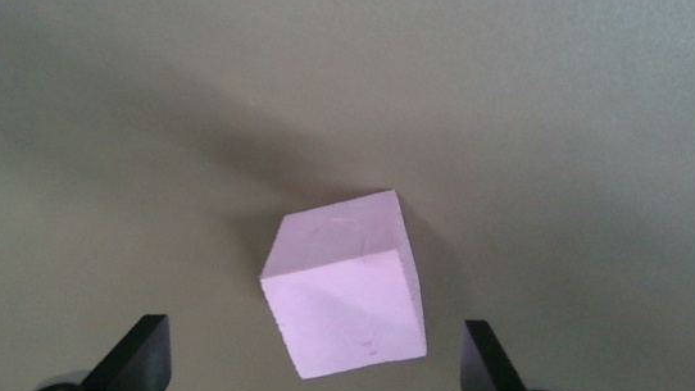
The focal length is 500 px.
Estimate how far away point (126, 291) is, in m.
0.297
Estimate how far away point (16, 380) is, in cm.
32.6
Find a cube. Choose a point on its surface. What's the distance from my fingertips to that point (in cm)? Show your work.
Where the fingertips would meet: pixel (316, 344), depth ≈ 16.4 cm
Cube: pixel (346, 286), depth ≈ 21.4 cm
Forward = object depth − fingertip depth = 21.4 − 16.4 = 5.0 cm
Right of the fingertips ≈ 1.0 cm
Down from the fingertips ≈ -0.6 cm
Total distance = √(forward² + right² + down²) = √(5.0² + 1.0² + (-0.6)²) = 5.1 cm
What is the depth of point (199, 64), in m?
0.246
